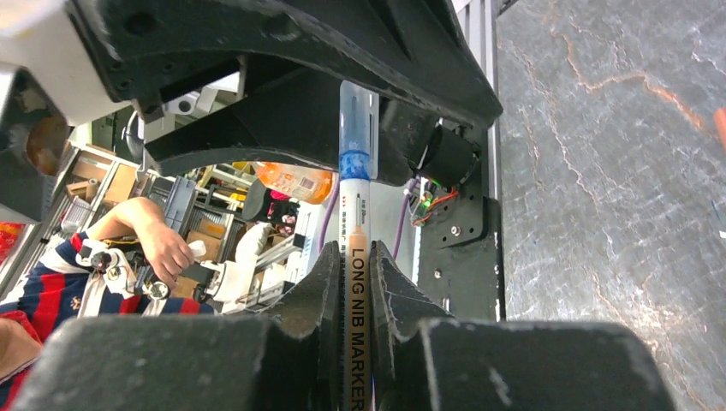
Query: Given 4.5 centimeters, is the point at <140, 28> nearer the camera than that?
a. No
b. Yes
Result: a
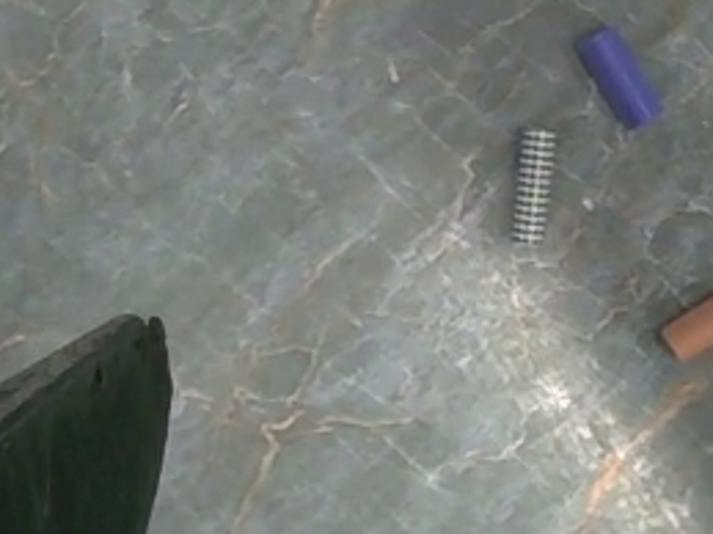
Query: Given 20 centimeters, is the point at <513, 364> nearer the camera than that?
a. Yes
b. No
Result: b
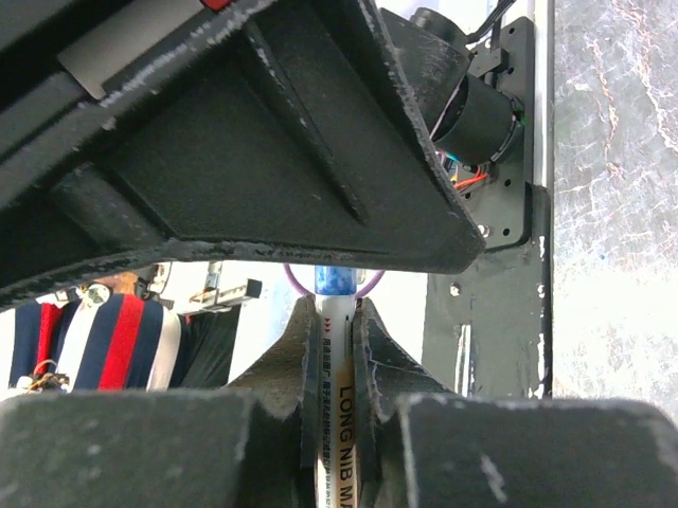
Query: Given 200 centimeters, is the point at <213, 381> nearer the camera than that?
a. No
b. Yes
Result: b
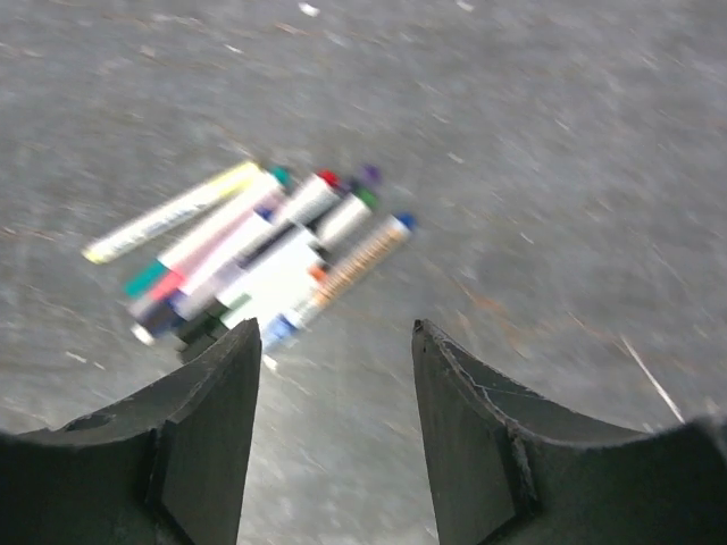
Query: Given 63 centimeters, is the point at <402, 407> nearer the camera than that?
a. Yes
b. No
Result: a
